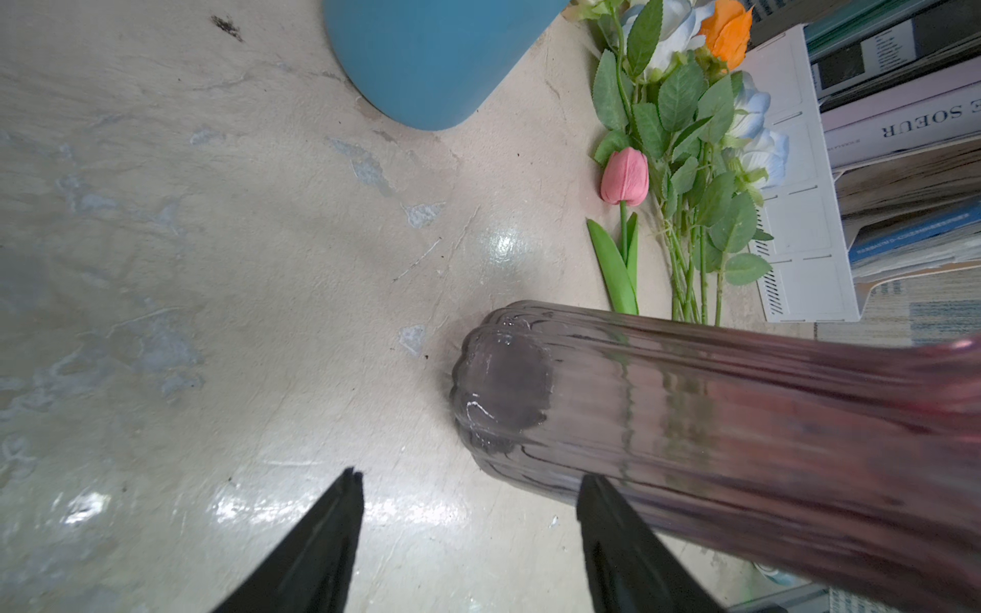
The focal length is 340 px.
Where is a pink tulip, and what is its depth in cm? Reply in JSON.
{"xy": [625, 175], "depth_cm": 27.7}
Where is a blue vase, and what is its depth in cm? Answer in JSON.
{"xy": [427, 56], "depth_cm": 15.1}
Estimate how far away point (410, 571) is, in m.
0.188
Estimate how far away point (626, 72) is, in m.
0.297
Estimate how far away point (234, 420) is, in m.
0.151
